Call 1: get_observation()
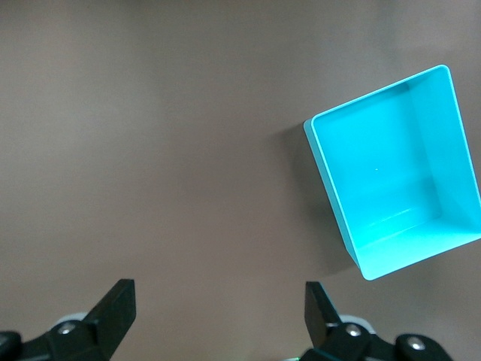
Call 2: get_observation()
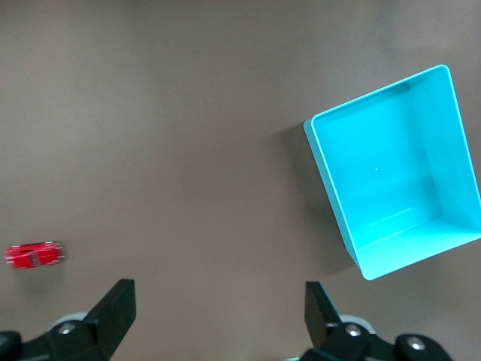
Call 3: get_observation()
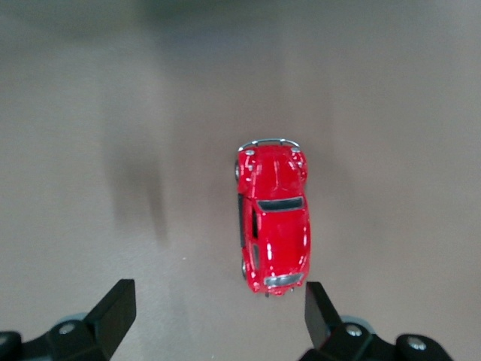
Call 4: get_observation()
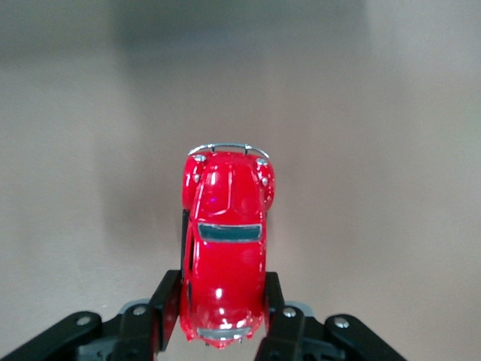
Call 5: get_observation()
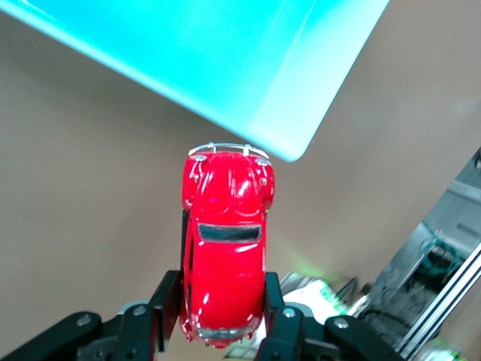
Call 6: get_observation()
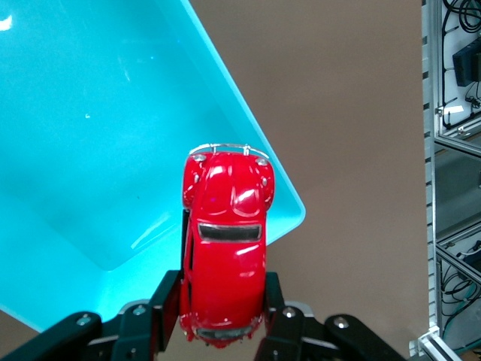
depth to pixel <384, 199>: 0.40 m
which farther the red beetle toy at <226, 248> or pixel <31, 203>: pixel <31, 203>
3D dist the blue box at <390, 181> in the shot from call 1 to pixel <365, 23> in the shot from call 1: 0.28 m
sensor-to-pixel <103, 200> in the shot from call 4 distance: 0.21 m
